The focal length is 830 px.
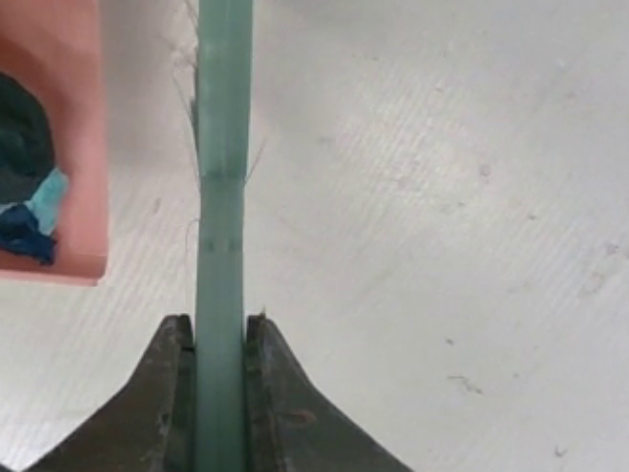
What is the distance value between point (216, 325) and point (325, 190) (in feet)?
0.872

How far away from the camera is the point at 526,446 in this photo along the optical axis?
16.73 inches

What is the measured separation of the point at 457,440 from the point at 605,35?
0.204 metres

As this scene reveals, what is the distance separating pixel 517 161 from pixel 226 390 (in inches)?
11.62

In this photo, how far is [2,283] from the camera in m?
0.394

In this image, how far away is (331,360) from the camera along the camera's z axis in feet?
1.341

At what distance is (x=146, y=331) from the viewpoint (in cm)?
40.2

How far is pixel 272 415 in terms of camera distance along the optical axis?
9.5cm

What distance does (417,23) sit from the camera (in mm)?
363

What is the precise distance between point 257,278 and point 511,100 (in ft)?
0.466

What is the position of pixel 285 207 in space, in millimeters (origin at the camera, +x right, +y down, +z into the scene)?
(-16, -14, 386)

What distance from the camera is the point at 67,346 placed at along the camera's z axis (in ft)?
1.324

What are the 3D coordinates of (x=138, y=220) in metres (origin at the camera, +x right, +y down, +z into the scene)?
(-0.086, -0.008, 0.386)

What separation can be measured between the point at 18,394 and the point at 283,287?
0.150 metres

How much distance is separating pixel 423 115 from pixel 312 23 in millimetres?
65

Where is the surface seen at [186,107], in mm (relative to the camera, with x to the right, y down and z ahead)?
(-60, -59, 370)

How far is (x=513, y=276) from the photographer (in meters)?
0.398

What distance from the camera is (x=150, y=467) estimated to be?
0.078 meters
